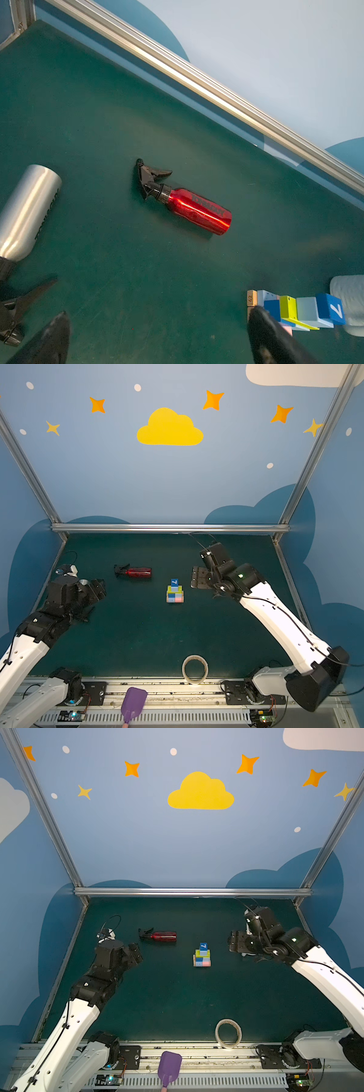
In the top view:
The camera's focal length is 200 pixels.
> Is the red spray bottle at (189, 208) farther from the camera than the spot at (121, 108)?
No.
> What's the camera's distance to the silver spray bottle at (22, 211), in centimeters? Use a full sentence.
Along the camera's viewing axis, the silver spray bottle at (22, 211) is 21.4 cm out.
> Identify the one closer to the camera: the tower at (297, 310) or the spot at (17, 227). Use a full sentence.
Comparing the tower at (297, 310) with the spot at (17, 227), the nearer to the camera is the spot at (17, 227).
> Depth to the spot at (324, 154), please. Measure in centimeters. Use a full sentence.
The estimated depth of the spot at (324, 154) from the camera is 56.3 cm.
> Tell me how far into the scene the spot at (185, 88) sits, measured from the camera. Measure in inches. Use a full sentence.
The spot at (185, 88) has a depth from the camera of 19.7 in.
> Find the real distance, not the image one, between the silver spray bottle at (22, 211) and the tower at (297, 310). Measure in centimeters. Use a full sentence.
The tower at (297, 310) lies at a distance from the silver spray bottle at (22, 211) of about 39.3 cm.
